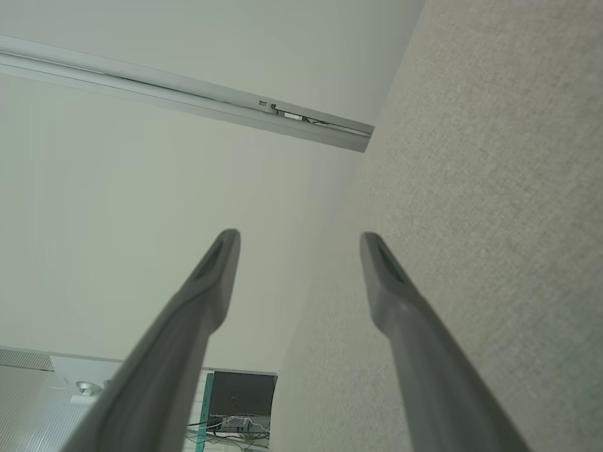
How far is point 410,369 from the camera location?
6.9 centimetres

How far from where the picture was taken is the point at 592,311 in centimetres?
11.4

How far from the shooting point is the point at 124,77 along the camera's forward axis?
598 millimetres

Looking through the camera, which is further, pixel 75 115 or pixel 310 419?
pixel 75 115

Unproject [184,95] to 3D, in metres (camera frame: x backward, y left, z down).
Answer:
(-0.626, 0.241, -0.270)

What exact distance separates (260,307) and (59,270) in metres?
0.579

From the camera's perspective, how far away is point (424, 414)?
62mm

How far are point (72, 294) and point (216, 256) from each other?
105.5 centimetres

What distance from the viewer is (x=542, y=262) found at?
136 millimetres

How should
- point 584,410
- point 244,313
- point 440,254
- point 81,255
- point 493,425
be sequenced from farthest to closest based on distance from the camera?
point 244,313 > point 81,255 > point 440,254 > point 584,410 > point 493,425

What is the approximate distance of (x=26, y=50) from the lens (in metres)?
0.557

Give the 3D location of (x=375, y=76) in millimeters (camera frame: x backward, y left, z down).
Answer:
(-617, -150, -306)

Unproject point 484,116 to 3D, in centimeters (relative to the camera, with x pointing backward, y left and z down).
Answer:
(-18.5, -11.2, -6.7)

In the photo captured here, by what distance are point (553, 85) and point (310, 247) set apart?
0.730m

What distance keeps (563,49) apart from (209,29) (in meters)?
0.584

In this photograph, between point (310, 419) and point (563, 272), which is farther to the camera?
point (310, 419)

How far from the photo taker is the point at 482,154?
0.180 meters

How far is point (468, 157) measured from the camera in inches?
7.55

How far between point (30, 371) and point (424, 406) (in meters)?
3.398

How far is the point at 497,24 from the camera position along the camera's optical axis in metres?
0.186

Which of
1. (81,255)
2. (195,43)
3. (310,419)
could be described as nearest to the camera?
(310,419)

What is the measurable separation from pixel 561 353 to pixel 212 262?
0.145 meters

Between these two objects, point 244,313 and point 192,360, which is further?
point 244,313
